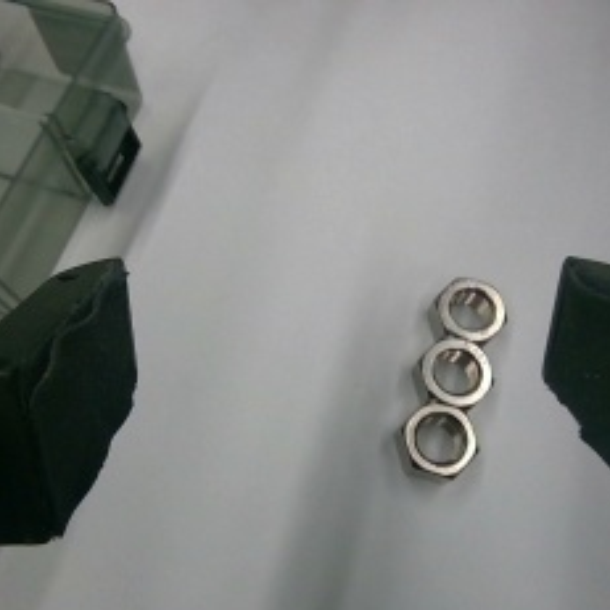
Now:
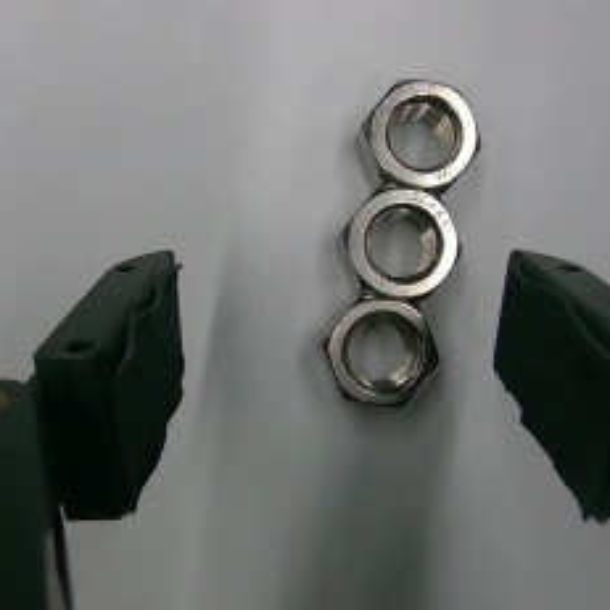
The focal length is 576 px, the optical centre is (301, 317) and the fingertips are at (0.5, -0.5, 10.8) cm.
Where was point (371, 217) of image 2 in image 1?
[436, 354]
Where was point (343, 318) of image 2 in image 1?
[416, 413]
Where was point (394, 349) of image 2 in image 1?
[449, 440]
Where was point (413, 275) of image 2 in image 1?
[462, 392]
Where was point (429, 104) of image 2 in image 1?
[475, 293]
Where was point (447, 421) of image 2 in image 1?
[485, 499]
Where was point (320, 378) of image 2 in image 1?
[395, 460]
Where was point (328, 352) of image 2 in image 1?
[404, 435]
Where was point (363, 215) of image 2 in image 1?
[431, 352]
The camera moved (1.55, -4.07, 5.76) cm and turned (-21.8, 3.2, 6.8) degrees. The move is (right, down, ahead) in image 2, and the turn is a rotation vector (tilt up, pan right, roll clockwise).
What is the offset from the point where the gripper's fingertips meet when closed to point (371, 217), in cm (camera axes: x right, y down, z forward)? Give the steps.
Same point in image 1: (436, 354)
Lens distortion: small
Without the rotation = (436, 354) rotated by (21.8, -3.2, -6.8) degrees = (399, 114)
Shift in y = 114 - 217 = -103 px
Pixels from centre = 114 - 317 = -203 px
Depth = (focal length * move down - pixels from centre * move ahead) / shift = (576 * (-4.07) - (-203) * 5.76) / (-103) = (-2344.32 - (-1169.28)) / (-103) = -1175.04 / (-103) = 11.4 cm
Right of the camera = (x - centre x) * depth / focal length = (371 - 301) * 11.4 / 576 = 1.4 cm
Down from the camera = (y - centre y) * depth / focal length = (217 - 317) * 11.4 / 576 = -2.0 cm
From the fingertips = (right, down, depth) - fingertips = (1.4, -2.0, 11.4) - (0.5, -0.5, 10.8) = (0.9, -1.5, 0.6) cm
Between the fingers? maybe
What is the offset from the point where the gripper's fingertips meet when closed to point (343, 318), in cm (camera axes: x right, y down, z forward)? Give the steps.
Same point in image 1: (416, 413)
Lens distortion: small
Without the rotation = (416, 413) rotated by (21.8, -3.2, -6.8) degrees = (381, 179)
Shift in y = 179 - 318 = -139 px
Pixels from centre = 179 - 317 = -138 px
Depth = (focal length * move down - pixels from centre * move ahead) / shift = (576 * (-4.07) - (-138) * 5.76) / (-139) = (-2344.32 - (-794.88)) / (-139) = -1549.44 / (-139) = 11.1 cm
Right of the camera = (x - centre x) * depth / focal length = (343 - 301) * 11.1 / 576 = 0.8 cm
Down from the camera = (y - centre y) * depth / focal length = (318 - 317) * 11.1 / 576 = 0.0 cm
From the fingertips = (right, down, depth) - fingertips = (0.8, 0.0, 11.1) - (0.5, -0.5, 10.8) = (0.3, 0.5, 0.3) cm
Between the fingers? yes
